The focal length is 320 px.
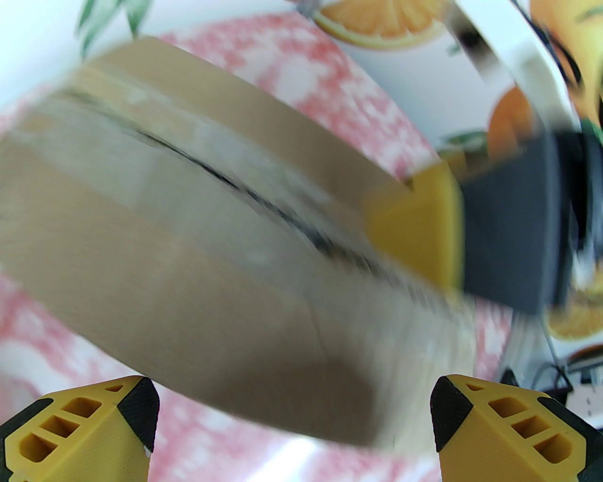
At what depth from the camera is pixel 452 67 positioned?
418 mm

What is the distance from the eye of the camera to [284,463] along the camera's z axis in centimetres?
23.3

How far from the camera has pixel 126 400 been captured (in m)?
0.072

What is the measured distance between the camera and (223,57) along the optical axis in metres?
0.361

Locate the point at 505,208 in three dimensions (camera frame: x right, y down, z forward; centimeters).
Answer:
(5.7, -0.9, 7.0)

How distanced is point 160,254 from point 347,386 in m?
0.079

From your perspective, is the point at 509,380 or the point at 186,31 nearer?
the point at 186,31

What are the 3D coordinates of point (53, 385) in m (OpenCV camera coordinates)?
(-0.192, 0.115, 0.174)

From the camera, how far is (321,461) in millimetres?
246

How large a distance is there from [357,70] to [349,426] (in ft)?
1.746

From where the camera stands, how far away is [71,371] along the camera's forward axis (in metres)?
0.187

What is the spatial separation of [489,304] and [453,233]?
0.081 feet

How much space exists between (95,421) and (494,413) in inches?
4.04

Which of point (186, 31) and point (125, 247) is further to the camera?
point (186, 31)

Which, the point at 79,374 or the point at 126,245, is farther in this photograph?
the point at 79,374

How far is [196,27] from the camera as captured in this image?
14.34 inches

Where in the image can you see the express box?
(187,212)

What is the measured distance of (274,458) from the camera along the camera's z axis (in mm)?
232
